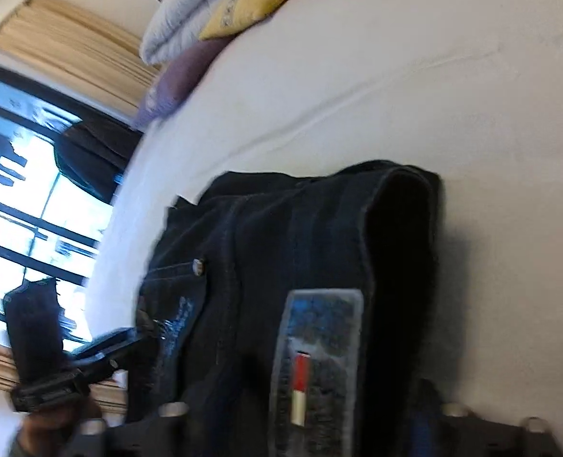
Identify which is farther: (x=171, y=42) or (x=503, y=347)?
(x=171, y=42)

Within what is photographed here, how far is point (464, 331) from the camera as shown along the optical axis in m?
0.105

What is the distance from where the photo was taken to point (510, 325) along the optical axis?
0.303 feet

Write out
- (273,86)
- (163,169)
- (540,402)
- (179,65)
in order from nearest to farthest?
(540,402), (273,86), (163,169), (179,65)

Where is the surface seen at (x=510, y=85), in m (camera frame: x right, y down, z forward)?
(0.145, -0.105, 0.136)

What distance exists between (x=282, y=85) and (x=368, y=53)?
13.3cm

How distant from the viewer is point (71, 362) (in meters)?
0.193

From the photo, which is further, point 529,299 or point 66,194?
point 66,194

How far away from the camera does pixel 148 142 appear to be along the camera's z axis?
3.476ft

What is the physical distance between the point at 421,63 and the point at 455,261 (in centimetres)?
18.0

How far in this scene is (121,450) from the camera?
0.058 meters

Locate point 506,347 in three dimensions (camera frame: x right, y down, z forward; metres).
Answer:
(0.094, 0.046, 0.090)

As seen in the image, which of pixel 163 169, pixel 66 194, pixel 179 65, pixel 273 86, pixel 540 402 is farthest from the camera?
pixel 66 194

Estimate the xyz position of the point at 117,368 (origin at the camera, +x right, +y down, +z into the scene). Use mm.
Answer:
(-135, 104, 191)

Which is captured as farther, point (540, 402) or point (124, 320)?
point (124, 320)

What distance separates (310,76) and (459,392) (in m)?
0.340

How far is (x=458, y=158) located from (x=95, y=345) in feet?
1.104

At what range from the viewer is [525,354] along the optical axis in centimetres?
8.2

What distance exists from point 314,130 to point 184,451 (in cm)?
25.4

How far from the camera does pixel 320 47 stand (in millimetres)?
345

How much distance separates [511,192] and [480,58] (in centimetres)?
12.8

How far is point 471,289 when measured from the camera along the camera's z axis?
0.111 m

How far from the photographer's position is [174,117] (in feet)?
2.768
